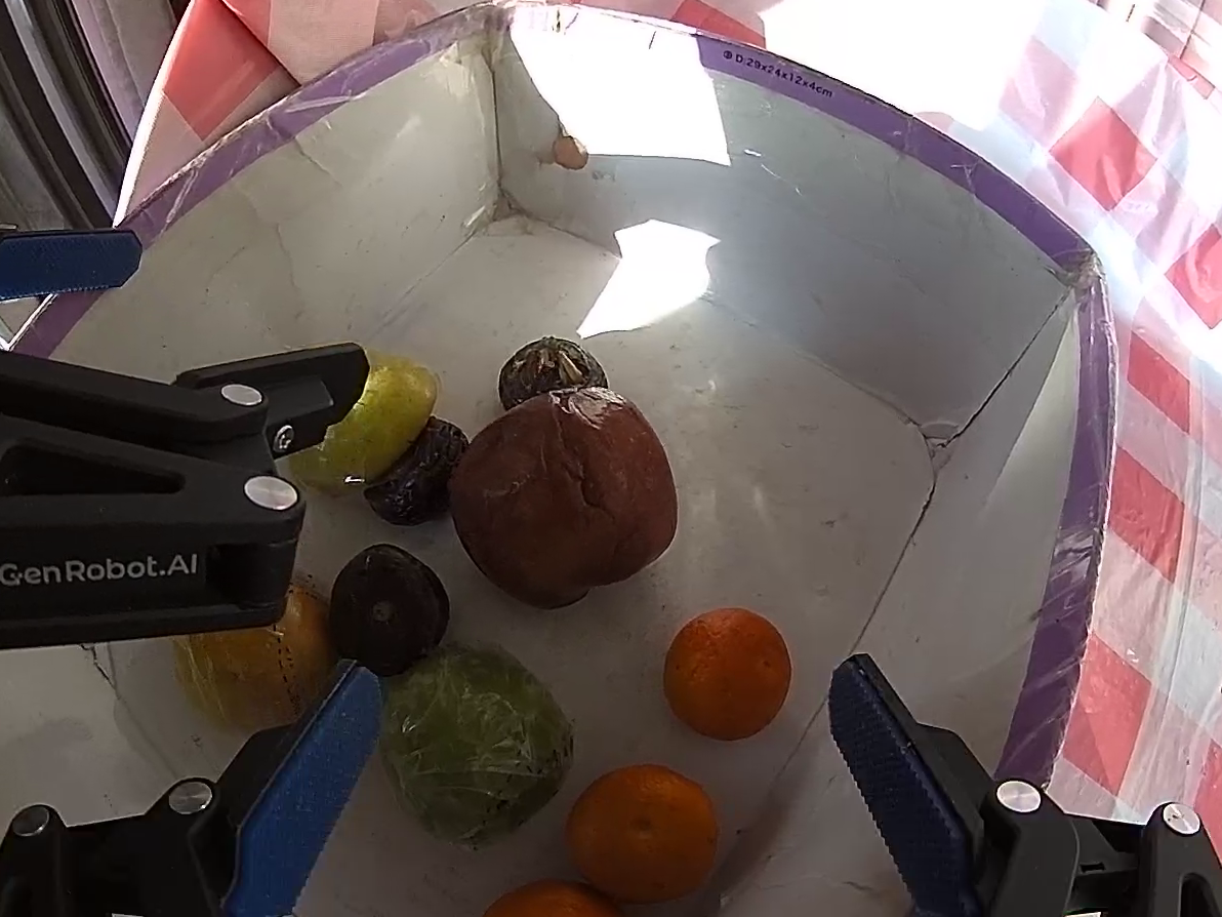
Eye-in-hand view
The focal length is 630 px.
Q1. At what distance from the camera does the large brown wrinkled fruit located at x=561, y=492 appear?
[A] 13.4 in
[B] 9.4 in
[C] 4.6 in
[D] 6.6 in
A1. D

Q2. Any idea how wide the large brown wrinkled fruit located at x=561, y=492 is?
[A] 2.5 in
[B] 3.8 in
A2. A

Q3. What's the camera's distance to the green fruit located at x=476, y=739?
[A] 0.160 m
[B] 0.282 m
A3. A

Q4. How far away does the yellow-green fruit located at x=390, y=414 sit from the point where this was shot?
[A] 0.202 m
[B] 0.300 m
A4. A

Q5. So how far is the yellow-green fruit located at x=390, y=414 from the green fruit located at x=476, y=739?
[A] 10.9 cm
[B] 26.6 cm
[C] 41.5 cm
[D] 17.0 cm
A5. A

